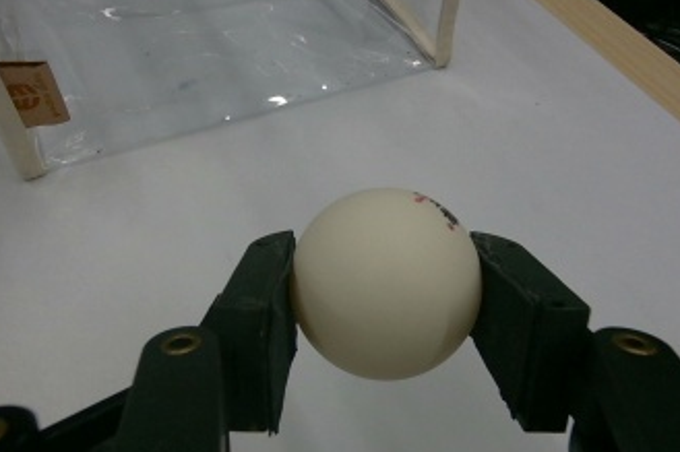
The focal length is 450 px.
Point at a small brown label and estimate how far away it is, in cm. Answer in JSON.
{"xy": [27, 75], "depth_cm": 17.4}
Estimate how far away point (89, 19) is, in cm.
27.6
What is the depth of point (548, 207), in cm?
23.7
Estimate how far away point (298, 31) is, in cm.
29.4
